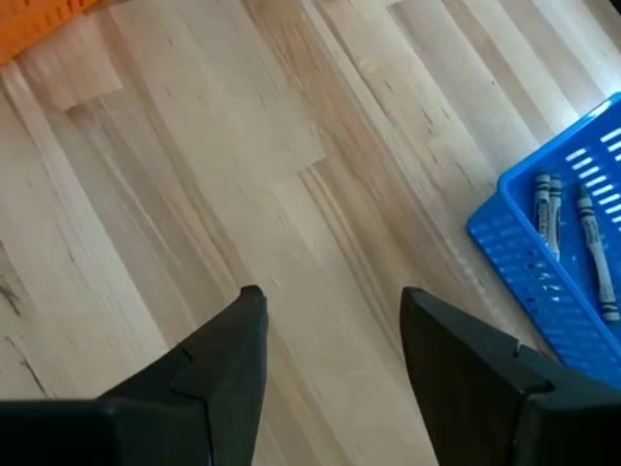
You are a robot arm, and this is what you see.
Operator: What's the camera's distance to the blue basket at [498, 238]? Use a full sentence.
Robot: The estimated depth of the blue basket at [498, 238] from the camera is 24.5 cm.
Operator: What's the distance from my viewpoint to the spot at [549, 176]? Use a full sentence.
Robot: Along the camera's viewing axis, the spot at [549, 176] is 28.6 cm out.
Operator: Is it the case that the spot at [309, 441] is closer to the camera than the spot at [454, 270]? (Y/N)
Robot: Y
